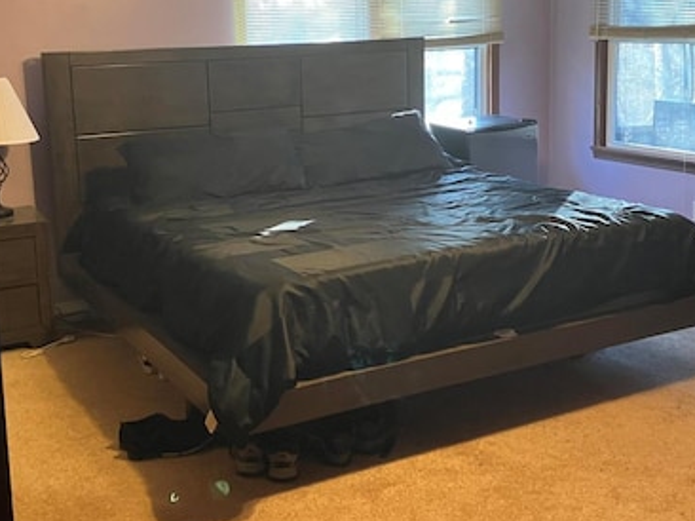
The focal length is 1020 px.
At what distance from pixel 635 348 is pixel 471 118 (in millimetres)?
1891

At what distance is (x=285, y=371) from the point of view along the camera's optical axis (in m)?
3.02

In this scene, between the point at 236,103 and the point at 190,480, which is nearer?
the point at 190,480

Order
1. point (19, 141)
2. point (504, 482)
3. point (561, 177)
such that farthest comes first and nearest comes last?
point (561, 177), point (19, 141), point (504, 482)

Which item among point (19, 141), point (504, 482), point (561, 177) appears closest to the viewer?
point (504, 482)

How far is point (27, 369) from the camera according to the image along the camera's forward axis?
4246 mm

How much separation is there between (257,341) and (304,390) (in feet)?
0.75

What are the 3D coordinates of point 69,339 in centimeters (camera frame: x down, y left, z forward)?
(35, 125, 459)

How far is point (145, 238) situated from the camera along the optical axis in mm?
3928

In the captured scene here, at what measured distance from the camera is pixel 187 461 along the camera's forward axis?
132 inches

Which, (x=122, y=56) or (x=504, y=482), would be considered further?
(x=122, y=56)

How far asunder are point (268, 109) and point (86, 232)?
111cm

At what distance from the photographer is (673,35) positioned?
5342mm

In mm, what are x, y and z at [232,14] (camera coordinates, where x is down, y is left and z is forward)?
(-1241, 580, 5060)

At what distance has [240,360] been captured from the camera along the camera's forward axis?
300 cm

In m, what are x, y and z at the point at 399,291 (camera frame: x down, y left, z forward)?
(0.10, -0.17, 3.27)

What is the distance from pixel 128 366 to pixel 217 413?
1372 millimetres

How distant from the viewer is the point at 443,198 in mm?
4343

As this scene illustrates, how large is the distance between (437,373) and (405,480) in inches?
14.4

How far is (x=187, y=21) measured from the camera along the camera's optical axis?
4972mm

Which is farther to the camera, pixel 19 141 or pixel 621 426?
pixel 19 141

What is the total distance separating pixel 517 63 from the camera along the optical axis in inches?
239

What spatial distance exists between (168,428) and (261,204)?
1.18 metres
